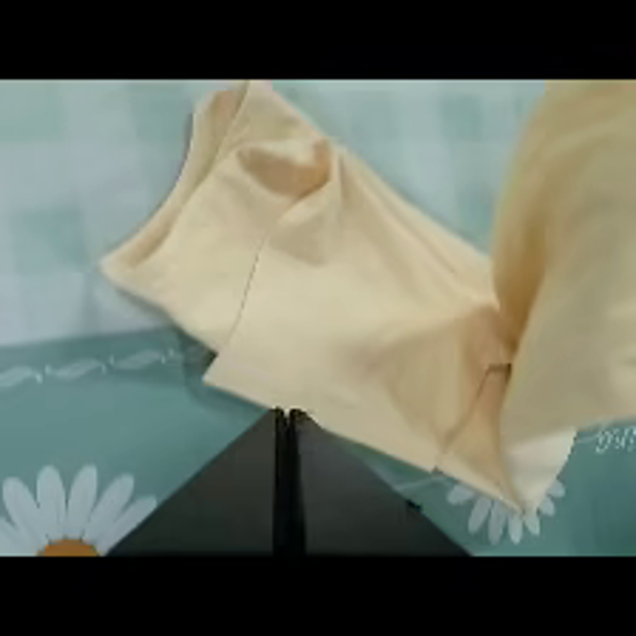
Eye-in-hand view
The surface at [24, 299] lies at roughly 0.374 m from the camera.
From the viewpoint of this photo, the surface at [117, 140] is 0.408 m away.
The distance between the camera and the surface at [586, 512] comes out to 0.537 m.
